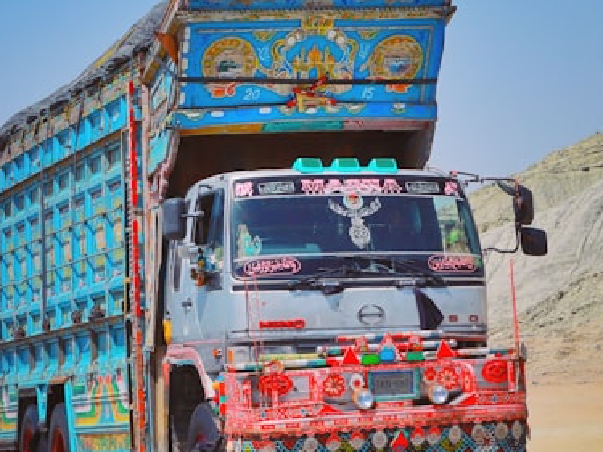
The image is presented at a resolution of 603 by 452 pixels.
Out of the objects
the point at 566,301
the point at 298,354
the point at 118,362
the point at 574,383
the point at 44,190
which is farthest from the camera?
the point at 566,301

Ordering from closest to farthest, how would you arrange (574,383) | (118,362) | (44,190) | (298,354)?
(298,354) → (118,362) → (44,190) → (574,383)

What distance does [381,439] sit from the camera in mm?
11180

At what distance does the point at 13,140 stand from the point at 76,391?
3974 millimetres

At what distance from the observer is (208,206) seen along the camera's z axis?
12085 millimetres

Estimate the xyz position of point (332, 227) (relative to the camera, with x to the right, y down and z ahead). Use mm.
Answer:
(247, 13, 11908)

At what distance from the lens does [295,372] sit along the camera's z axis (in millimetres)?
11089

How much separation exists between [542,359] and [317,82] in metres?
42.0

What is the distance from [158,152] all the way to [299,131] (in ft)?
4.12

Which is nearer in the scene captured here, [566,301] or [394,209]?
[394,209]

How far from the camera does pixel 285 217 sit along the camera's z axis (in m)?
11.8

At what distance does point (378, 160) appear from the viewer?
13.0 metres

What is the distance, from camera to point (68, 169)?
15.2m

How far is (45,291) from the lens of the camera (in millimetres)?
15870

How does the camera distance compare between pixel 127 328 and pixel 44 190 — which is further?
pixel 44 190

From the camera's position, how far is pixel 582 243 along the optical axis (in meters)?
76.7

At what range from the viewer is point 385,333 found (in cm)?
1153

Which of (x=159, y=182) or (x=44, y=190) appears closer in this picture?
(x=159, y=182)

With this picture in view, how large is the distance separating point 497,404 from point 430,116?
2.87 metres

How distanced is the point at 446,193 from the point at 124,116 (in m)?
3.20

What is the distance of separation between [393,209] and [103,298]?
10.6ft

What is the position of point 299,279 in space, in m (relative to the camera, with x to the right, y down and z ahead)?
(-0.01, 0.42, 11.54)

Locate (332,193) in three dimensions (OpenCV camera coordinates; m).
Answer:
(0.25, -0.26, 12.04)
